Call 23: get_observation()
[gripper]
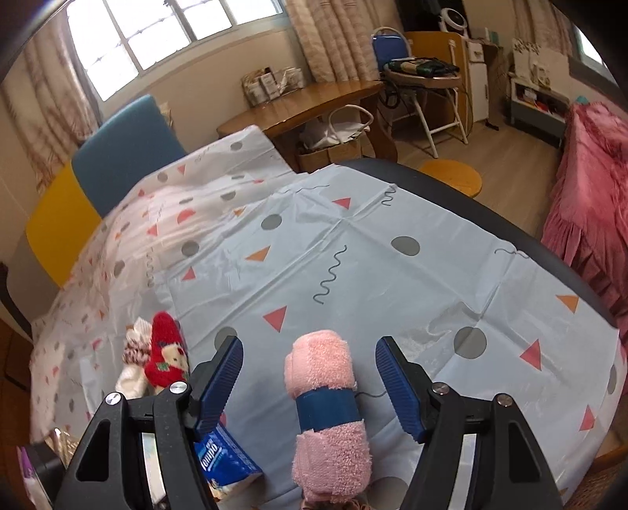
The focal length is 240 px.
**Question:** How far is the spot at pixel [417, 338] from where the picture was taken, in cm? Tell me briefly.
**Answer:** 17.9 centimeters.

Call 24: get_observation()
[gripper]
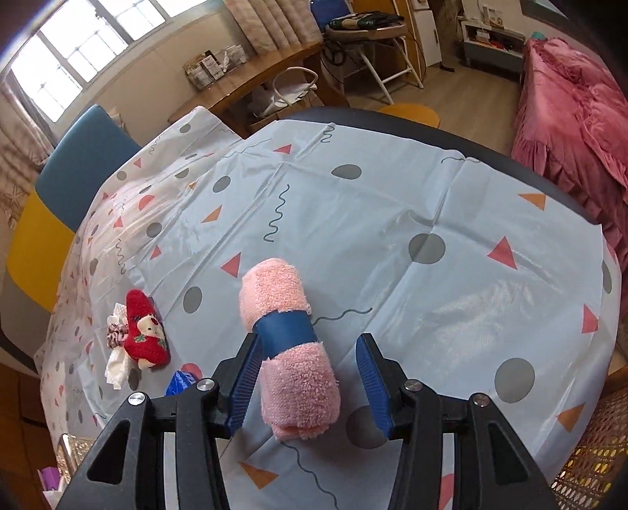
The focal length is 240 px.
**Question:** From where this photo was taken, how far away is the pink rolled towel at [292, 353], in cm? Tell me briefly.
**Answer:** Somewhere near 13.7 centimeters.

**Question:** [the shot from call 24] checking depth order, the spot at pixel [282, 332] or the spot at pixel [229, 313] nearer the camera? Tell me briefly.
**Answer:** The spot at pixel [282, 332] is nearer.

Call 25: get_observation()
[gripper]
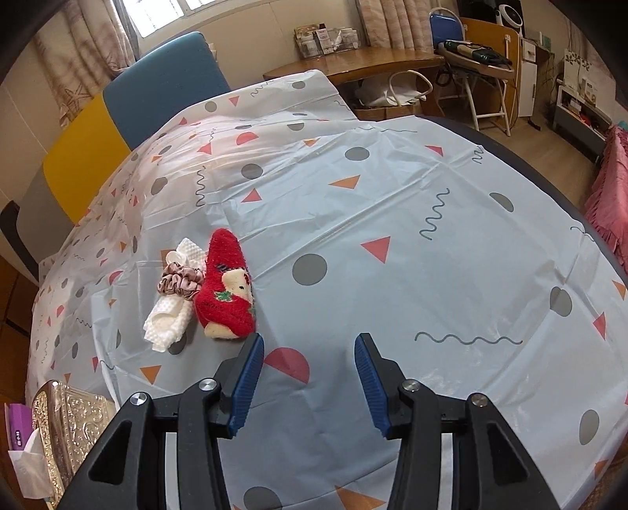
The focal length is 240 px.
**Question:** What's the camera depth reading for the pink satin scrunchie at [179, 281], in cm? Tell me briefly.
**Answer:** 19.0 centimeters or so.

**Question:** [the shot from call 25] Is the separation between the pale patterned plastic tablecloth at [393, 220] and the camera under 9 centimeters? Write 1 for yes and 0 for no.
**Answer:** 0

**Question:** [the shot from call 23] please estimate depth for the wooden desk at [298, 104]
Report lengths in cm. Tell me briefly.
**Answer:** It's 65.7 centimeters away.

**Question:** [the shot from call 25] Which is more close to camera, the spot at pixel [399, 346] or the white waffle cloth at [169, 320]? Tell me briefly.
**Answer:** The spot at pixel [399, 346] is nearer the lens.

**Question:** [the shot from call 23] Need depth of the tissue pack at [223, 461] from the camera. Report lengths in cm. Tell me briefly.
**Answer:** Its depth is about 13.8 centimeters.

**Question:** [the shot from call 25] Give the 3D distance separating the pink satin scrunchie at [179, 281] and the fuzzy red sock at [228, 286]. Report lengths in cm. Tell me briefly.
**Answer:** Just about 5.0 centimeters.

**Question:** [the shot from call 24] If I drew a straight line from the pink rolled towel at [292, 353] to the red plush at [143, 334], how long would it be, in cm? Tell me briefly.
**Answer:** Roughly 18.6 centimeters in a straight line.

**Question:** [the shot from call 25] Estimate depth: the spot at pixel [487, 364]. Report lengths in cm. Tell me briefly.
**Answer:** The depth is 12.5 centimeters.

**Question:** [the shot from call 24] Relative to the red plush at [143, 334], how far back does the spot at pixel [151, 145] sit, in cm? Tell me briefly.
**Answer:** My estimate is 24.1 centimeters.

